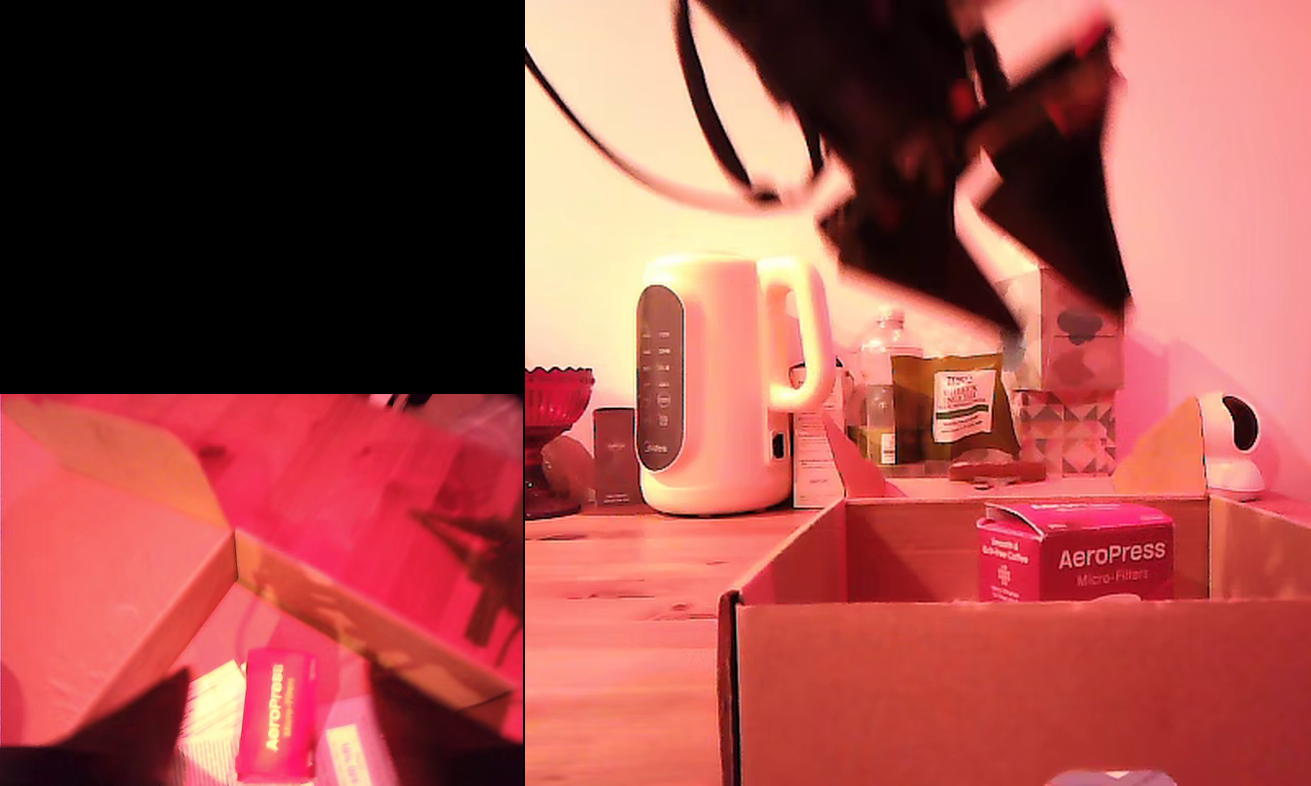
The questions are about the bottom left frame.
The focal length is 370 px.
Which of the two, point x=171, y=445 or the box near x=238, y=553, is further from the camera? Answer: the box near x=238, y=553
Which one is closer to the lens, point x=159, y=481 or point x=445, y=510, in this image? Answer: point x=159, y=481
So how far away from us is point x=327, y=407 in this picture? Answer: about 0.411m
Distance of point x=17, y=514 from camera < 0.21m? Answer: no
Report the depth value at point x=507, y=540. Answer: about 0.339m
